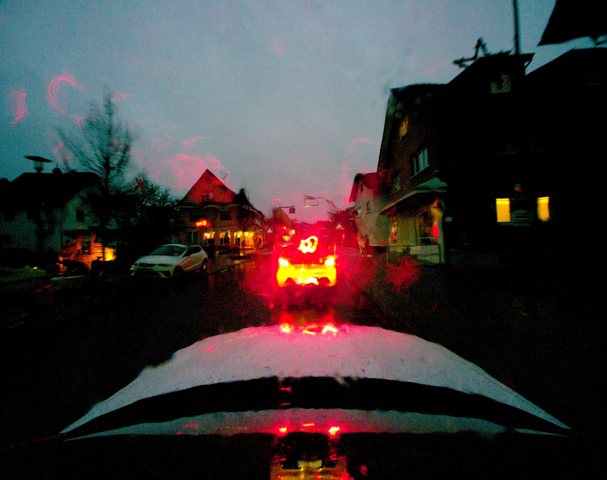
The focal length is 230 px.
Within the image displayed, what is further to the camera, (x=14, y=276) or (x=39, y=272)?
(x=39, y=272)

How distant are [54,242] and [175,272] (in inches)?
1117

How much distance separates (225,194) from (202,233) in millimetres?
7022

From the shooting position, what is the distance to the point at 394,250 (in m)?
17.5

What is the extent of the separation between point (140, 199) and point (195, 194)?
1236 inches

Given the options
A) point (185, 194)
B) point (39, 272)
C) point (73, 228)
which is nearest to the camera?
point (39, 272)

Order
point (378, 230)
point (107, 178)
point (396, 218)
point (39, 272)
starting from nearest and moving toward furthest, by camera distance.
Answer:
point (39, 272) → point (107, 178) → point (396, 218) → point (378, 230)

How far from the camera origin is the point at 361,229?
28620 mm

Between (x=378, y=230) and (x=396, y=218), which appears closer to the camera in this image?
(x=396, y=218)

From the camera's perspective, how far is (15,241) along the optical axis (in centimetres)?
2539

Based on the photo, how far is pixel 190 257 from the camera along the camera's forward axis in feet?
35.6

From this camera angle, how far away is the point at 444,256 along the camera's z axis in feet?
33.5

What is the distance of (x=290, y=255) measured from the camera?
20.3ft

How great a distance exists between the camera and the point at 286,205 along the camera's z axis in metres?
30.7

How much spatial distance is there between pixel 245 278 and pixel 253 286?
1634 mm

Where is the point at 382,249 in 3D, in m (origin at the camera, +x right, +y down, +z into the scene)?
(7.56, 1.10, 23.06)

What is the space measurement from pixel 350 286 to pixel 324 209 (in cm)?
1755

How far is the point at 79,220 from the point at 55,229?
9.05 ft

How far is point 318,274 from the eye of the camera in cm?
605

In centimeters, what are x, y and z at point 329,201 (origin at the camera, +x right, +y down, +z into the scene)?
(227, -388, 2407)

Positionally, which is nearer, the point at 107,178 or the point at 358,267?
the point at 107,178

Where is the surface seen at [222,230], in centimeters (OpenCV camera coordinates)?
(-1338, -121, 3582)

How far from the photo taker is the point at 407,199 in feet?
39.7
